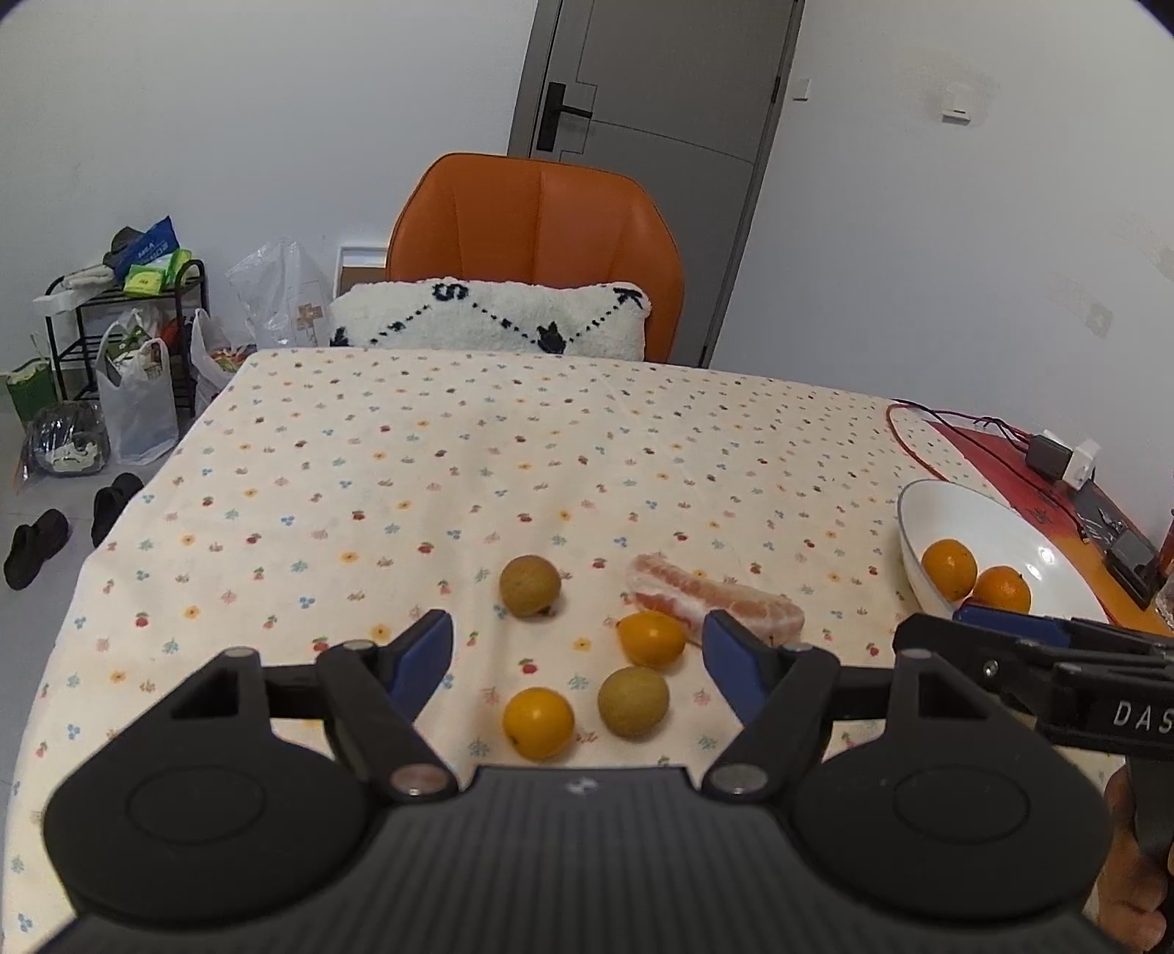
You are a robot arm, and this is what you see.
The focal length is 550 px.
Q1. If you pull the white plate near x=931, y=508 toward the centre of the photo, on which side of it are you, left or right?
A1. left

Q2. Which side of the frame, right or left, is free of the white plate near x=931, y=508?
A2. left

